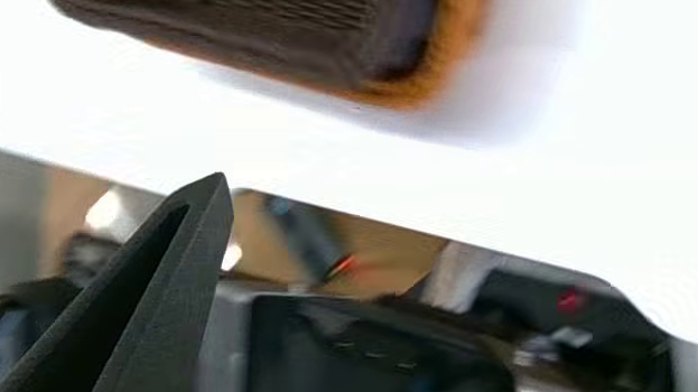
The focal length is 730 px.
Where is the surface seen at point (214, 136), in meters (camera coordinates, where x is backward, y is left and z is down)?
(-0.655, 0.115, -0.052)

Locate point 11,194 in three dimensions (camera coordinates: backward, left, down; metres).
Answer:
(-1.738, 0.756, -0.001)

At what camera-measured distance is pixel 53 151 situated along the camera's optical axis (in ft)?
2.505

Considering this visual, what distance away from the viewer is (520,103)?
0.511 meters

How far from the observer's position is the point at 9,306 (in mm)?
617

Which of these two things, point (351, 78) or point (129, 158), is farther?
point (129, 158)

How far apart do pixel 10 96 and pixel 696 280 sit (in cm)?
69.0

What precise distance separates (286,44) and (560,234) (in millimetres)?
222

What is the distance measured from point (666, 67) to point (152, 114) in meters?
0.453

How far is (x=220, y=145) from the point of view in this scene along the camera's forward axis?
25.66 inches

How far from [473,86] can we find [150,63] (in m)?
0.319

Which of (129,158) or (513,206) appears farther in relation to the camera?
(129,158)

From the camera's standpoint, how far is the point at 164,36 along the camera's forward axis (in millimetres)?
518

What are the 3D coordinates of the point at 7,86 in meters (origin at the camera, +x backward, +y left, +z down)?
(-0.799, 0.350, -0.112)

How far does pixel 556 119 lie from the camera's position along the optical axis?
1.618 ft

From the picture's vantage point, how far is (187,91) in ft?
2.205

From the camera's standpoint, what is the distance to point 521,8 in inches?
20.12

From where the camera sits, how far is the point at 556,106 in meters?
0.494

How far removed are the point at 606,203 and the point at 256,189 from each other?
30.3 centimetres

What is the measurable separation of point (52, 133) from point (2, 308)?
215 millimetres
